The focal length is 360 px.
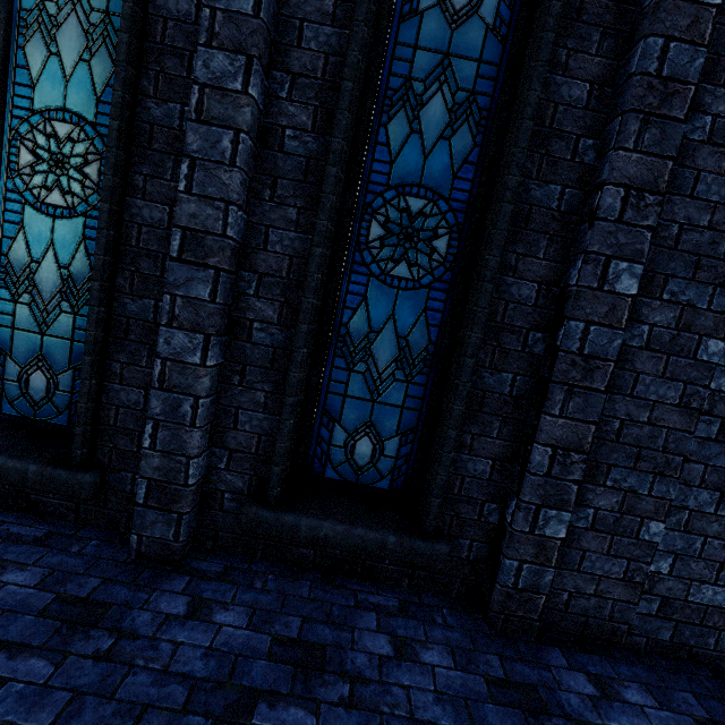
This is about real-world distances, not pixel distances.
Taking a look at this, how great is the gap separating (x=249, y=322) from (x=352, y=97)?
1.86m

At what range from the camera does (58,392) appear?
330cm

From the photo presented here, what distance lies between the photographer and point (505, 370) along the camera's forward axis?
118 inches

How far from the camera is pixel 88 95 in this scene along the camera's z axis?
3.00 meters

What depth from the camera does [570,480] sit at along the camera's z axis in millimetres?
2824

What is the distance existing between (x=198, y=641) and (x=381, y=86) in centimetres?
430

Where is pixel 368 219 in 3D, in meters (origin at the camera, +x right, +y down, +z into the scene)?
(0.05, -1.22, 3.09)

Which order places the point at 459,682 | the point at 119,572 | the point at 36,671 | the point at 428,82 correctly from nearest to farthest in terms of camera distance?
the point at 36,671
the point at 459,682
the point at 119,572
the point at 428,82

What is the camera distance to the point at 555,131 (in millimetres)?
2773

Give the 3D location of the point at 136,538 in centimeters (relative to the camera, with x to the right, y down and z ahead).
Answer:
(-182, 142, 292)

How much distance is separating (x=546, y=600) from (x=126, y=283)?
14.2 ft

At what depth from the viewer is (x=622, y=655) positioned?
2.99m

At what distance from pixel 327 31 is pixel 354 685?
14.9 feet

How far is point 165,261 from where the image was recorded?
9.58ft

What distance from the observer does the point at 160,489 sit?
287 cm

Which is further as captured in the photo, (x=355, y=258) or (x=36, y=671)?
(x=355, y=258)

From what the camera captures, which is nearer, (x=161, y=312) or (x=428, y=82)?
(x=161, y=312)

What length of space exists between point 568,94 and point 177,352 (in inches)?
139

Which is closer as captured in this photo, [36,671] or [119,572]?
[36,671]

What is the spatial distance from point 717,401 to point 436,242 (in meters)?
2.51

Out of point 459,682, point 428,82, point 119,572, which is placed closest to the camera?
point 459,682

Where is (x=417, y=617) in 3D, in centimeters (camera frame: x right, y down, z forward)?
(44, 207, 294)

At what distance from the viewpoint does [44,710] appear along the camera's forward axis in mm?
1849
